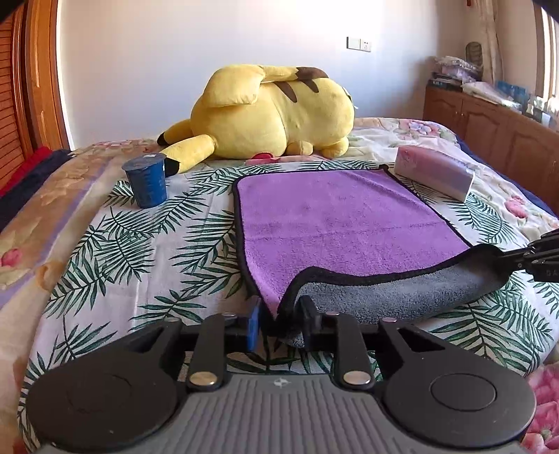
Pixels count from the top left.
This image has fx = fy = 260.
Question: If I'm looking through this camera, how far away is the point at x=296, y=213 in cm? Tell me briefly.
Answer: Maybe 32.2 centimetres.

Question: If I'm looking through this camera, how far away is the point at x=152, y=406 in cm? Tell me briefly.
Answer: Maybe 4.6 centimetres.

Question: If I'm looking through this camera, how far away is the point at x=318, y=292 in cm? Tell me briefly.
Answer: Maybe 17.6 centimetres.

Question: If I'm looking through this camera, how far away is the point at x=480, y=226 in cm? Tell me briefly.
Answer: Maybe 32.6 centimetres.

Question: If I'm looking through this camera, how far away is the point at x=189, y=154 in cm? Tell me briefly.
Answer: Maybe 45.4 centimetres.

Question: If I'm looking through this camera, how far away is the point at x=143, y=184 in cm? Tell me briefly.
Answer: Maybe 32.0 centimetres.

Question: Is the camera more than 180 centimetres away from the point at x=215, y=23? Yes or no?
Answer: No

